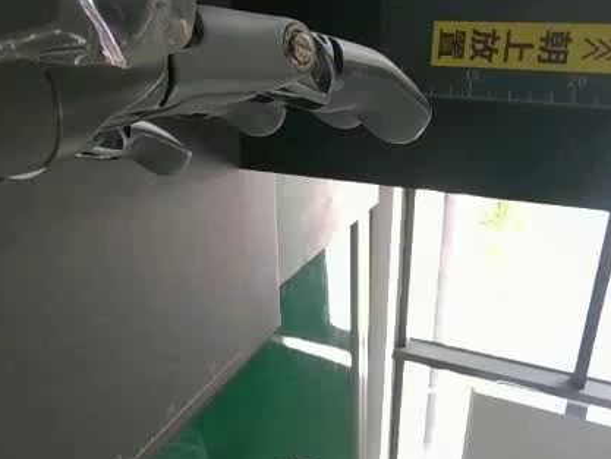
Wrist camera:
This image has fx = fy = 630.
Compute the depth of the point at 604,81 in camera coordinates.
32.4 cm
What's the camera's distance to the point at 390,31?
36.4 cm
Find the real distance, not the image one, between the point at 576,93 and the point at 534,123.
2.5 cm
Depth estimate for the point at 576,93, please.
33.1 cm
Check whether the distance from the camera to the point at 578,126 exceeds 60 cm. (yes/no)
No
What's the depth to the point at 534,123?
34.6 cm
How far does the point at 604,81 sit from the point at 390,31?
11.3 cm
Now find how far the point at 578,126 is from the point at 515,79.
4.0 cm
